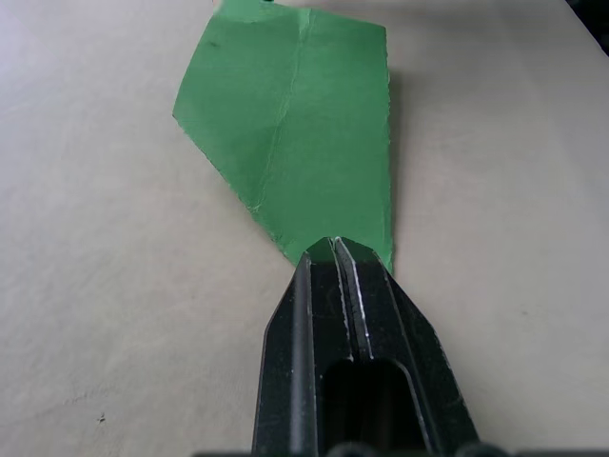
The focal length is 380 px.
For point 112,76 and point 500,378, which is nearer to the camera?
point 500,378

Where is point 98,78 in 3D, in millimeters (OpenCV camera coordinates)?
(-84, -61, 151)

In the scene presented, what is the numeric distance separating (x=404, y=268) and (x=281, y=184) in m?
0.044

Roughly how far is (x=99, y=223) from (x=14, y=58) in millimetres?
107

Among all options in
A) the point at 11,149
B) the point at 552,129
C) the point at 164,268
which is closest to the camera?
the point at 164,268

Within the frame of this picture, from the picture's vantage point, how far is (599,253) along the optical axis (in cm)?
11.1

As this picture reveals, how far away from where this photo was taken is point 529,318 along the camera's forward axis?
0.315 ft

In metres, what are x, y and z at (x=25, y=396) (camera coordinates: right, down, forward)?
(-0.059, 0.035, 0.078)

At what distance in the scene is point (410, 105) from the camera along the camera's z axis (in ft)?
0.499

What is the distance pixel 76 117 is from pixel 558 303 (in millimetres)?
167

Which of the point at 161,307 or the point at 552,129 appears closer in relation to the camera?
the point at 161,307

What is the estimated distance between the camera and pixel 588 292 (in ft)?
0.335

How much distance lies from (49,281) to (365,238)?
3.36 inches

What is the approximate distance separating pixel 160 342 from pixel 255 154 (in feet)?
0.201

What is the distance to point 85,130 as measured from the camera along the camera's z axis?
130 millimetres

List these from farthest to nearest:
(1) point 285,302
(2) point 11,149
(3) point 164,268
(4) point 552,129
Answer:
(4) point 552,129, (2) point 11,149, (3) point 164,268, (1) point 285,302

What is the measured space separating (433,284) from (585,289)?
0.142ft

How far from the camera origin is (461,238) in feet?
0.366

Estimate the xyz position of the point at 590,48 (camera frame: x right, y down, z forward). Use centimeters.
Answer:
(15.4, -9.7, 19.8)

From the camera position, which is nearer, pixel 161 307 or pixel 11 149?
pixel 161 307

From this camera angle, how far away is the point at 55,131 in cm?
13.0

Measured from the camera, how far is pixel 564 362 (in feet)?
0.293

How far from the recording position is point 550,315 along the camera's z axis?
9.7 centimetres
